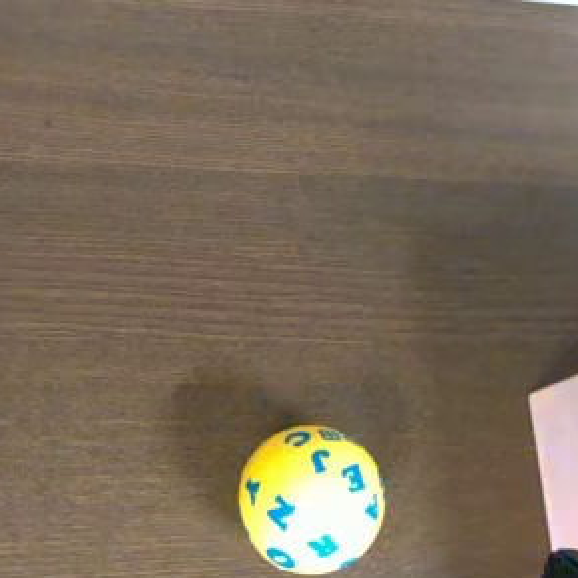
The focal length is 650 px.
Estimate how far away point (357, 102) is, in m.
0.410
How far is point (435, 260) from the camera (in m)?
0.385
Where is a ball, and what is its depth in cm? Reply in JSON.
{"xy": [311, 497], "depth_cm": 27.0}
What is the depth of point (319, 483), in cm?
27.2
